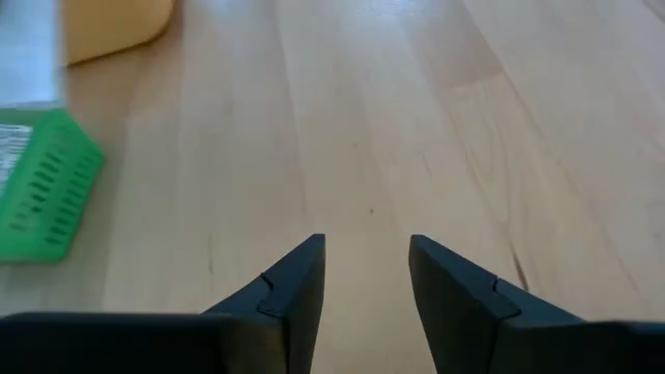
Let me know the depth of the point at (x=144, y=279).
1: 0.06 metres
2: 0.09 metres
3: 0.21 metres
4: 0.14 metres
3
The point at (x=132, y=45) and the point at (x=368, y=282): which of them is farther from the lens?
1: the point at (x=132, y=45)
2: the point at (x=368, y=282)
1
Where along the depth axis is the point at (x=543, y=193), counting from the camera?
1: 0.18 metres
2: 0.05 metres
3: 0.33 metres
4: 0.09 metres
1
